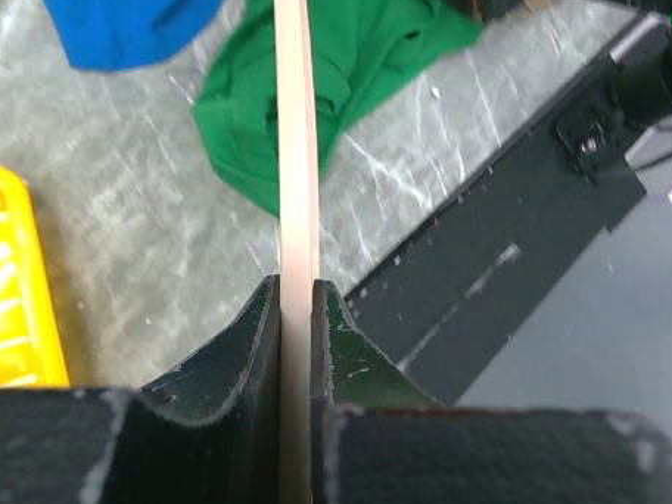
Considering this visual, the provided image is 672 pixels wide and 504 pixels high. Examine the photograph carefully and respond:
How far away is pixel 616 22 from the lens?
572 mm

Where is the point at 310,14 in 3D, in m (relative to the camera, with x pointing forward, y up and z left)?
(0.426, 0.180, 0.020)

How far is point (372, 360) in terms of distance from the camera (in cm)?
9.3

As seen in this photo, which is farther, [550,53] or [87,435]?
[550,53]

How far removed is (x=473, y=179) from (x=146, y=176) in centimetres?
27.0

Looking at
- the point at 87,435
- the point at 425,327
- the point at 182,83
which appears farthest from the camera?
the point at 425,327

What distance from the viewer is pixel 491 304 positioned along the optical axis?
1.582 feet

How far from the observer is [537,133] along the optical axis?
0.519 m

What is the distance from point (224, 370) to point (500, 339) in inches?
16.78

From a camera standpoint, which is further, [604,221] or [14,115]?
[604,221]

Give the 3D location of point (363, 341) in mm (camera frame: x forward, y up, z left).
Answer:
(101, -15, -5)

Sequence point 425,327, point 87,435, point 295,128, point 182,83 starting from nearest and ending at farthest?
point 87,435, point 295,128, point 182,83, point 425,327

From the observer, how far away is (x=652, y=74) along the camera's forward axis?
1.627 feet

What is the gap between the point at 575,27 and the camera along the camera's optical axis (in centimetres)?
55.3

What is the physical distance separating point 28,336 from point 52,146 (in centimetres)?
12.7

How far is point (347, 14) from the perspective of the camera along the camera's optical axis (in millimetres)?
428

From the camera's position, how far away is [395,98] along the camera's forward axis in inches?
18.78

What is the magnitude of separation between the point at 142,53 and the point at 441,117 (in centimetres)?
24.7

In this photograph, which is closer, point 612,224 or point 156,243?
point 156,243

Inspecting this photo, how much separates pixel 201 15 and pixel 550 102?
1.062ft

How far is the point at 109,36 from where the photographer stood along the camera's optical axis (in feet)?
1.281

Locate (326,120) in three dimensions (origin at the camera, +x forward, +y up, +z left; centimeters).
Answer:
(42.9, 9.9, 0.7)

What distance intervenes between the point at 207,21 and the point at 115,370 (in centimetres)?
26.0
